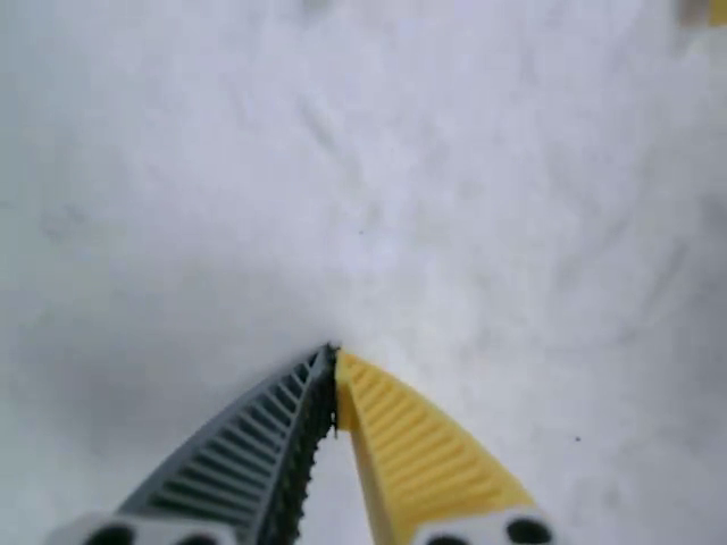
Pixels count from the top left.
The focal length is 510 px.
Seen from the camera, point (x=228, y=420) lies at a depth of 10 centimetres.
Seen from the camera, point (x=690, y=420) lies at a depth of 12 centimetres.
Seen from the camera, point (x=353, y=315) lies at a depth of 12 centimetres.
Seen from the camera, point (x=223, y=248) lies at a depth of 12 centimetres.
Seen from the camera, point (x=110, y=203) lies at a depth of 11 centimetres.
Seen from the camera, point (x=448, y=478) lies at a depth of 9 centimetres.
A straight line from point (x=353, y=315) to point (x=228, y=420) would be 4 centimetres long.
